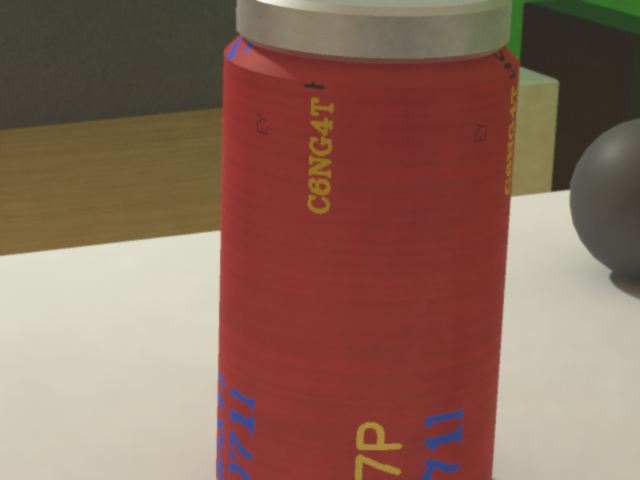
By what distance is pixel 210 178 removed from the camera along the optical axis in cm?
381.7

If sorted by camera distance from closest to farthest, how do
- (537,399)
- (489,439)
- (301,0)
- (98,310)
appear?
(301,0), (489,439), (537,399), (98,310)

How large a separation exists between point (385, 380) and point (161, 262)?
0.277 meters

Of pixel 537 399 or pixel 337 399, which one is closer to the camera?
pixel 337 399

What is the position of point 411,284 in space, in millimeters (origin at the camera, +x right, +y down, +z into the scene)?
(24, 12, 488)

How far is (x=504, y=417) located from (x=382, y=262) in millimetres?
143

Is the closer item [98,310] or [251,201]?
[251,201]

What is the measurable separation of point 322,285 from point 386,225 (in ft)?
0.079

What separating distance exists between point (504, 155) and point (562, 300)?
23.8 cm

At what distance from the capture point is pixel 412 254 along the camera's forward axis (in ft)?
1.594

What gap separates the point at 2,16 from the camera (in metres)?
4.084

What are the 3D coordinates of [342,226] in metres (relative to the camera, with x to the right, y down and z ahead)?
(0.006, -0.004, 0.482)

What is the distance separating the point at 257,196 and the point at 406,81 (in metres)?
0.053

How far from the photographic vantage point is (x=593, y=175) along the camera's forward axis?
28.90 inches

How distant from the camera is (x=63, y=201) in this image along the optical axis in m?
3.614

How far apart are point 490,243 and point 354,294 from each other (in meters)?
0.042

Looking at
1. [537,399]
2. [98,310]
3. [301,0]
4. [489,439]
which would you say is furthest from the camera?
[98,310]

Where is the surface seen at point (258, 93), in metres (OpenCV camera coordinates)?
(-0.016, -0.039, 0.485)

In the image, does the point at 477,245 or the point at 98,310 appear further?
the point at 98,310

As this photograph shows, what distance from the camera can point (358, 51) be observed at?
472 mm

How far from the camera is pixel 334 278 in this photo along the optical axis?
48.7cm

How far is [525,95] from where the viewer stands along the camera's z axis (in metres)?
2.600

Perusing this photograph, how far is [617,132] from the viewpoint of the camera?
74.0 cm
